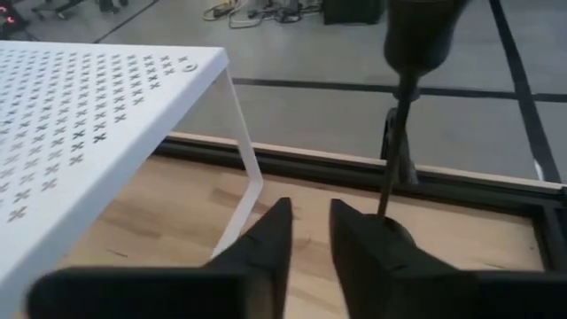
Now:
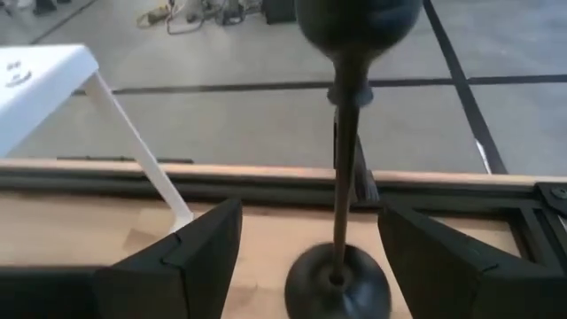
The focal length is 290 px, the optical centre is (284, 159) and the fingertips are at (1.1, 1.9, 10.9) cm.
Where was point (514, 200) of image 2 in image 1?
[539, 199]
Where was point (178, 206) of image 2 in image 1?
[254, 174]
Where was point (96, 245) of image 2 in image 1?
[186, 195]
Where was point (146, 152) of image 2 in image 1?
[244, 129]
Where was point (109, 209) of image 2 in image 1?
[196, 171]
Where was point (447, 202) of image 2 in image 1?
[479, 196]
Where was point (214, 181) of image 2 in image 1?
[284, 157]
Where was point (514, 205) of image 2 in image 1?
[538, 203]
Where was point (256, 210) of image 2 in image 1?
[314, 184]
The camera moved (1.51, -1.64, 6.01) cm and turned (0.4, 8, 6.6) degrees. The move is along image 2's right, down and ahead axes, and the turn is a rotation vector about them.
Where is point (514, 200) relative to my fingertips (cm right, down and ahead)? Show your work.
Match in image 1: (539, 199)
Lens distortion: small
Corrected for the turn = (539, 199) rotated by (-0.4, -8, -6.6) degrees = (477, 172)
Shift in x = 477 − 514 = -37 px
Pixels from centre = 477 − 284 = 193 px
Depth = (focal length × move right − pixels from centre × move ahead) / shift = (290 × 1.51 − 193 × 6.01) / (-37) = (437.9 − 1159.93) / (-37) = -722.03 / (-37) = 19.5 cm
Right of the camera = (x − centre x) × depth / focal length = (514 − 284) × 19.5 / 290 = 15.5 cm
Down from the camera = (y − centre y) × depth / focal length = (200 − 159) × 19.5 / 290 = 2.8 cm
Offset = (right, down, depth) − fingertips = (15.5, 2.8, 19.5) − (1.1, 1.9, 10.9) = (14.4, 0.9, 8.6) cm
Would the fingertips close on that exact spot? no
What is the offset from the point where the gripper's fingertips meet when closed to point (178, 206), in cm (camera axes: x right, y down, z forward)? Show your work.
Match in image 1: (254, 174)
Lens distortion: small
Corrected for the turn = (254, 174) rotated by (-0.4, -8, -6.6) degrees = (214, 182)
Shift in x = 214 − 178 = 36 px
Pixels from centre = 214 − 284 = -70 px
Depth = (focal length × move right − pixels from centre × move ahead) / shift = (290 × 1.51 − (-70) × 6.01) / 36 = (437.9 − (-420.7)) / 36 = 858.6 / 36 = 23.9 cm
Right of the camera = (x − centre x) × depth / focal length = (178 − 284) × 23.9 / 290 = -8.7 cm
Down from the camera = (y − centre y) × depth / focal length = (206 − 159) × 23.9 / 290 = 3.9 cm
Offset = (right, down, depth) − fingertips = (-8.7, 3.9, 23.9) − (1.1, 1.9, 10.9) = (-9.8, 2.0, 13.0) cm
Would the fingertips close on that exact spot? no
